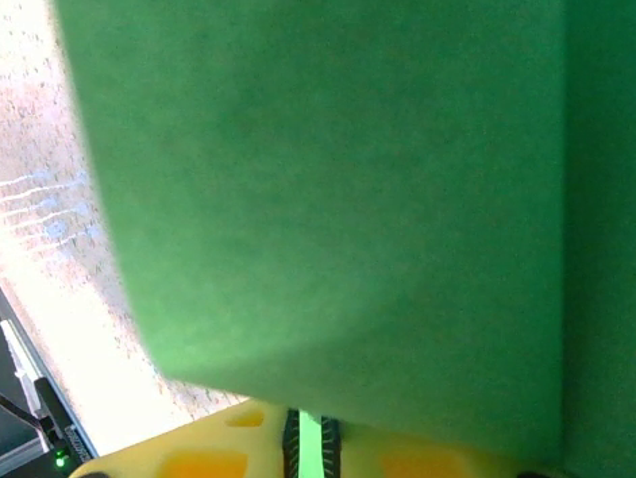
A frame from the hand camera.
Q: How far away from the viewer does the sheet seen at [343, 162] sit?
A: Approx. 2.4 in
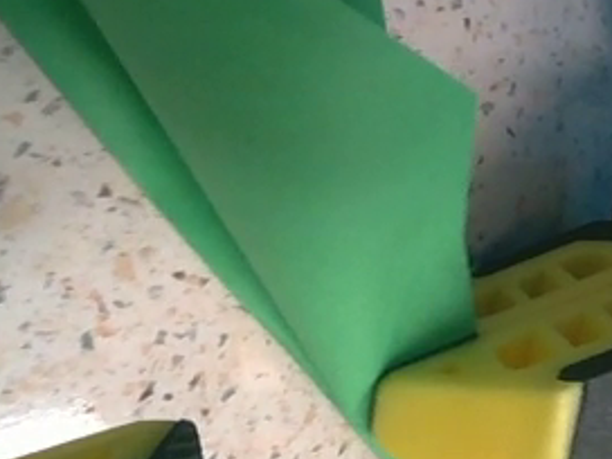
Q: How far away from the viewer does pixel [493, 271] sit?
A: Approx. 7.6 in
